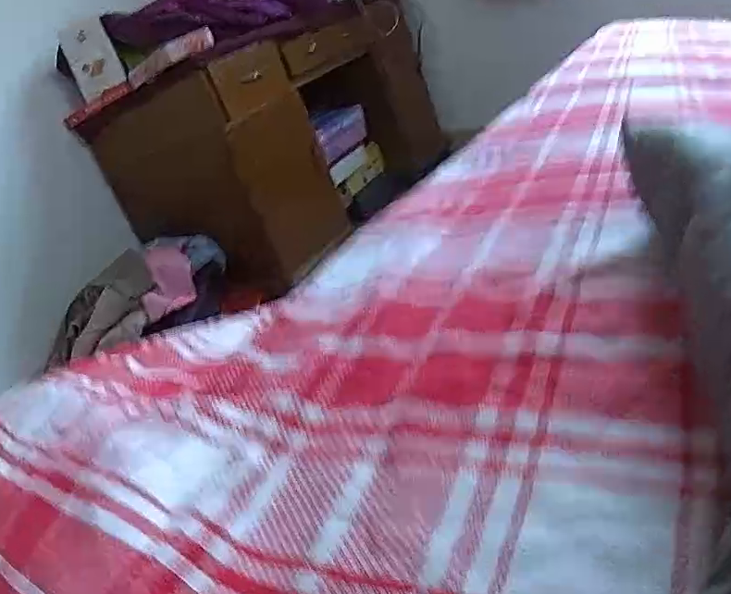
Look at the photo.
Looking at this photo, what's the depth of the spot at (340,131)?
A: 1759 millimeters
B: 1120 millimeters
A

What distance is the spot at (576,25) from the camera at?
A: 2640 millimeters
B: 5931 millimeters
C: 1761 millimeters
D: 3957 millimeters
C

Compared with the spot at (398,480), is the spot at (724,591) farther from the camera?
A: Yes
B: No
B

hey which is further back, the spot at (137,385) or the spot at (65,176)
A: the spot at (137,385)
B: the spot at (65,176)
B

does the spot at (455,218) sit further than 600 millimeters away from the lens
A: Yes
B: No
B

